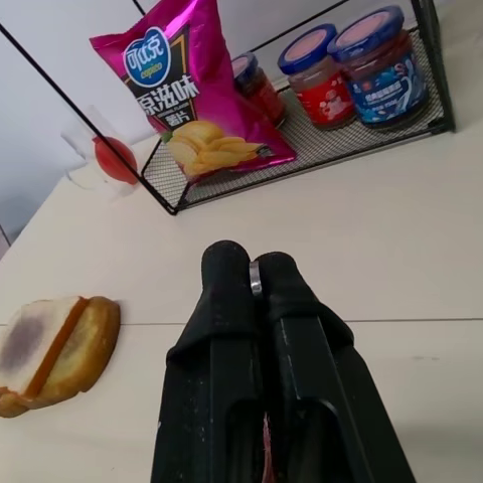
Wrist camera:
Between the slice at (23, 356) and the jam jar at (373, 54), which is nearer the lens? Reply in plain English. The jam jar, I think.
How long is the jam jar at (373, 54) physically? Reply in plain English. Estimated 9.0 centimeters.
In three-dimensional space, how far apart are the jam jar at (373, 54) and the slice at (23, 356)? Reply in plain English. Just about 40.6 centimeters.
